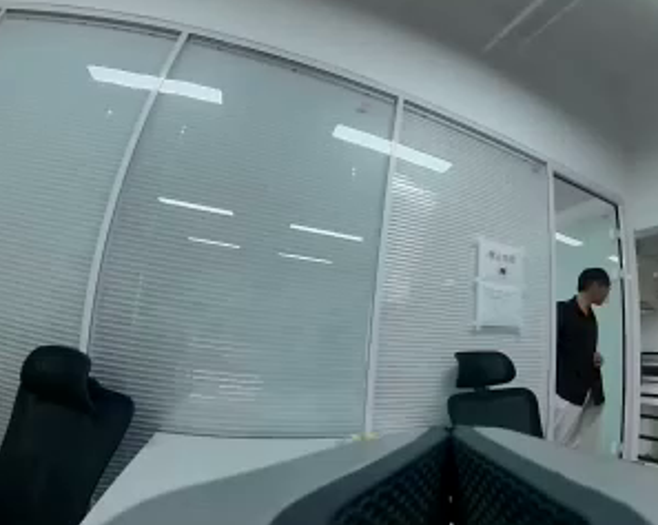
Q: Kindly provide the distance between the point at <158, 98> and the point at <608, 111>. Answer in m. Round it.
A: 3.5 m.
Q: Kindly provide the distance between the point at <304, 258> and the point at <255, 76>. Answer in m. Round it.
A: 0.9 m.
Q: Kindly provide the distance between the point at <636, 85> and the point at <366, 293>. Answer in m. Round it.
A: 3.3 m.
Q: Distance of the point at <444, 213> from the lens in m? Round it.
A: 1.6 m.
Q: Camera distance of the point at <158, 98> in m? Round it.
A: 1.4 m.
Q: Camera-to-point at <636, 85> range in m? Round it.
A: 2.1 m.
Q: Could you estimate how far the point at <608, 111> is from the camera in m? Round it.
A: 2.3 m.
